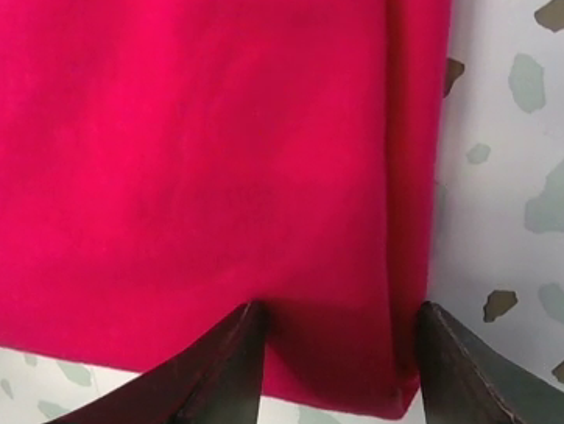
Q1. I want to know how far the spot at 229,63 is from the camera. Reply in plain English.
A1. In camera coordinates, the spot at 229,63 has a depth of 12.6 centimeters.

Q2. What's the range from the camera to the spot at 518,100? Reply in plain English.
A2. The spot at 518,100 sits 12.1 centimeters from the camera.

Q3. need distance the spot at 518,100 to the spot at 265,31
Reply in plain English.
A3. The direct distance between the spot at 518,100 and the spot at 265,31 works out to 5.2 centimeters.

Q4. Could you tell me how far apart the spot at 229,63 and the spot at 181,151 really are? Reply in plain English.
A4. Straight-line distance, the spot at 229,63 to the spot at 181,151: 2.3 centimeters.

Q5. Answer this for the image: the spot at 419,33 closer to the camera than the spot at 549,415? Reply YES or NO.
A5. NO

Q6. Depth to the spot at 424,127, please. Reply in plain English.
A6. In this image, the depth of the spot at 424,127 is roughly 12.4 centimeters.

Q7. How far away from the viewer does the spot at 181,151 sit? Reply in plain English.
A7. The spot at 181,151 lies at roughly 13.7 centimeters from the camera.

